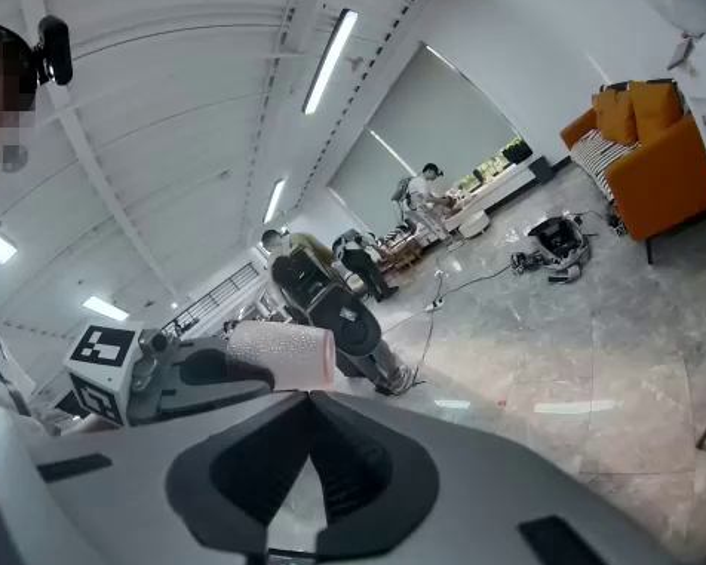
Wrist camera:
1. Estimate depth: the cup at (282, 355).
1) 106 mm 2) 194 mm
2)
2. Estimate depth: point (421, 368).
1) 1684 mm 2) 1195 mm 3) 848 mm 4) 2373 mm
1)
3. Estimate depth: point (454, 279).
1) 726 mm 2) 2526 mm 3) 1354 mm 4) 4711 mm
2)
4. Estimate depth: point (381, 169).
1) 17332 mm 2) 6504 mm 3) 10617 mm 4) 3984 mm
4)
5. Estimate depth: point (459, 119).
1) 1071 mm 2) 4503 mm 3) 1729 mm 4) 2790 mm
4)
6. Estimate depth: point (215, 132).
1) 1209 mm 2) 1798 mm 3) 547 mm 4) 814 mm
2)
